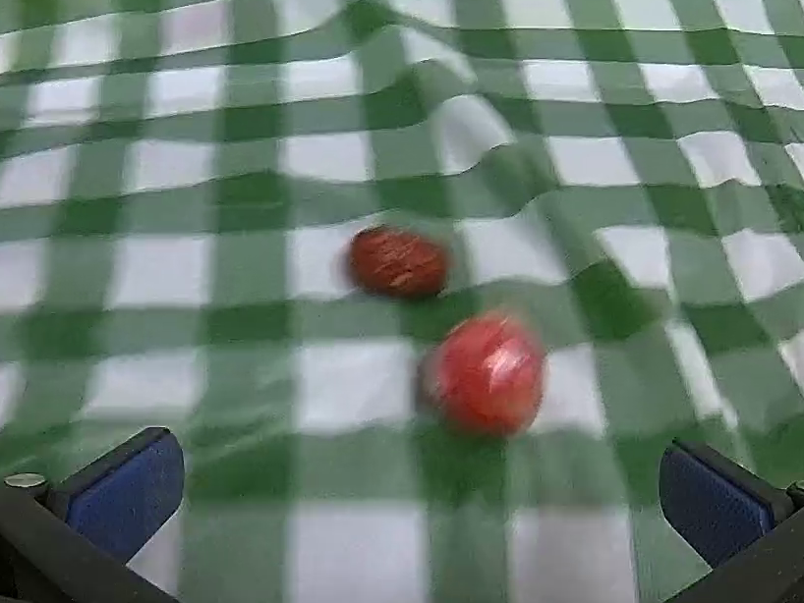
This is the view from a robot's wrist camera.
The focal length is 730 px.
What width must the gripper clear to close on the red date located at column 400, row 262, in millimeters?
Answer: 23 mm.
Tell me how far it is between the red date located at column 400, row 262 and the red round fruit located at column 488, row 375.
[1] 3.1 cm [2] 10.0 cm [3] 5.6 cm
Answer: [3]
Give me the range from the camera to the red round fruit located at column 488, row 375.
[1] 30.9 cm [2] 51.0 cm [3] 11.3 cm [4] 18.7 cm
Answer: [4]
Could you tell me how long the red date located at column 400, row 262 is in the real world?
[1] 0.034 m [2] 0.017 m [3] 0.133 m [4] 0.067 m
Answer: [1]
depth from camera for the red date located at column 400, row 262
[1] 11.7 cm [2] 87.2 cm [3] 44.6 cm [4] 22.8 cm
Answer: [4]
